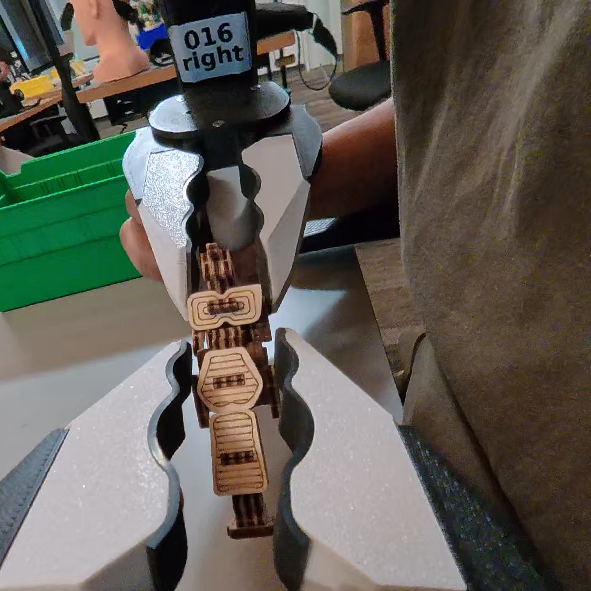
> Can you measure the point at <331, 579> to the wooden model at <232, 425>? [cm] Tell me briefly.
Somewhere around 6.6 cm.
> I want to know how far the green bin at <50, 236> is from the camera. [cm] Tell me briefly.
Looks like 40.7 cm.
> How far back from the point at <299, 471> is the point at <72, 374> along the optical axis? [cm] Tell me briefly.
Roughly 24.3 cm farther from the camera.
> Based on this photo, what's the distance between the point at <459, 35> and the green bin at <50, 236>? [cm] Tell me briefly.
It comes to 36.6 cm.
> How far away does the wooden model at <232, 425> sit from the point where this was shot? [cm] Tell me briefly.
Its depth is about 12.2 cm.
